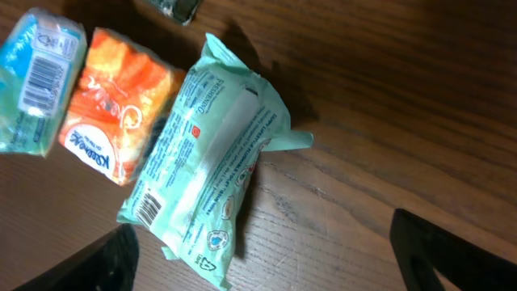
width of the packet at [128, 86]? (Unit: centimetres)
5.1 cm.
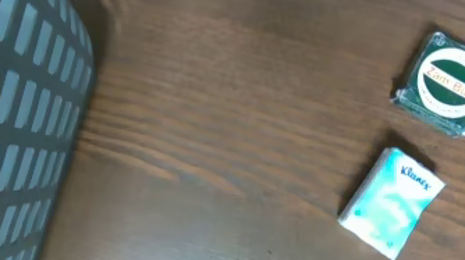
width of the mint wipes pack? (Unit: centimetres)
5.0 cm.
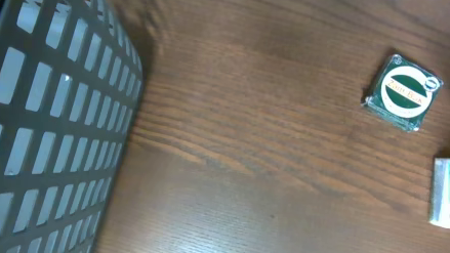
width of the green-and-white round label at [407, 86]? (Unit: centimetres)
5.6 cm.
